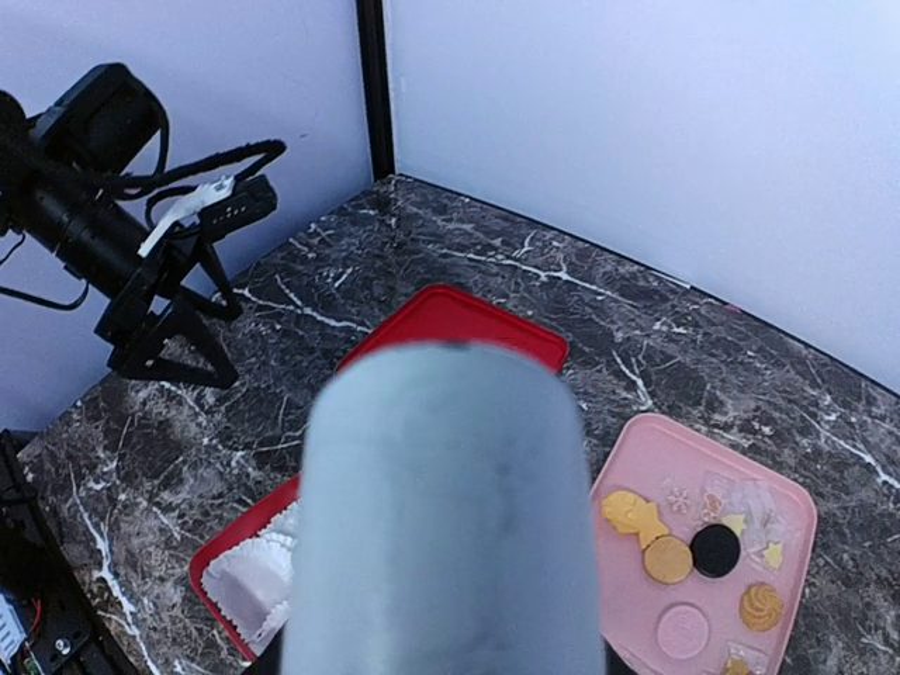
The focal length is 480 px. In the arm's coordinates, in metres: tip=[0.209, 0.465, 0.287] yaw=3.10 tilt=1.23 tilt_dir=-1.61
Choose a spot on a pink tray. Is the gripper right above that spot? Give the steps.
Pink tray: pixel (664, 463)
Spot straight below the gripper: below the picture
Offset right in the picture ≈ 0.206 m
Offset up in the picture ≈ 0.172 m
Picture right, in the arm's axes = (cos(yaw), sin(yaw)) = (cos(3.10), sin(3.10)) = (-0.999, 0.042)
Picture up, in the arm's axes = (-sin(yaw), cos(yaw)) = (-0.042, -0.999)
Move = offset right × picture right + offset up × picture up = 0.206 × (-0.999, 0.042) + 0.172 × (-0.042, -0.999) = (-0.213, -0.163) m
New position = tip + move = (0.209, 0.465) + (-0.213, -0.163) = (-0.004, 0.302) m
Length of the move = √((-0.213)² + (-0.163)²) = 0.268 m
Lined up (within 0.02 m)? 0.268 ≥ 0.02, so no
